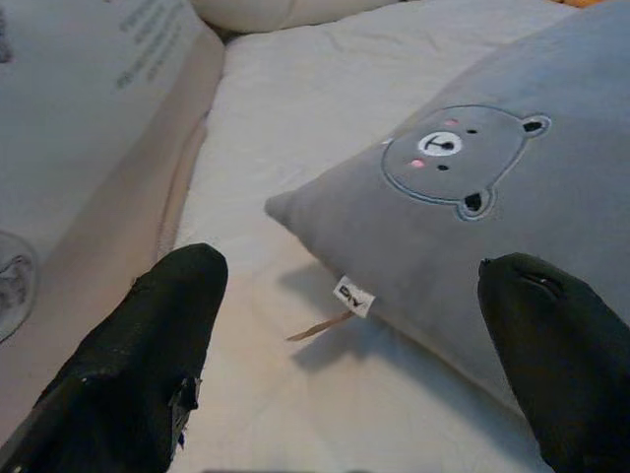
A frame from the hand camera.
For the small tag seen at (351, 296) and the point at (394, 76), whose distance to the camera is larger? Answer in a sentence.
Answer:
From the camera's viewpoint, the farther of the small tag seen at (351, 296) and the point at (394, 76) is the point at (394, 76).
